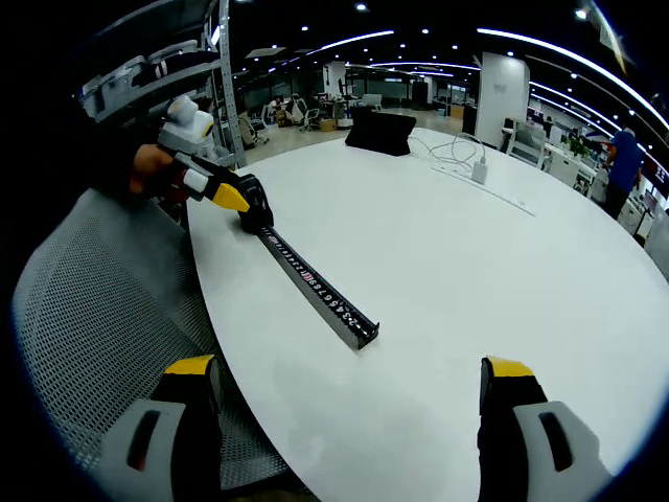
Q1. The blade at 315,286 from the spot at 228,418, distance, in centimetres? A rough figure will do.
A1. 17 centimetres

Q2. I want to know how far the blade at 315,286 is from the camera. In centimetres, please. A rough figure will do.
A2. 24 centimetres

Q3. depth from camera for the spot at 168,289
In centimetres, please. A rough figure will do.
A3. 22 centimetres

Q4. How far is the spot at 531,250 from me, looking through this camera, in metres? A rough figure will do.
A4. 0.27 metres

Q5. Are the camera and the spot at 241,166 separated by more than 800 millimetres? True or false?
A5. True

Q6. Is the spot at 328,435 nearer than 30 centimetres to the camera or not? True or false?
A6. True

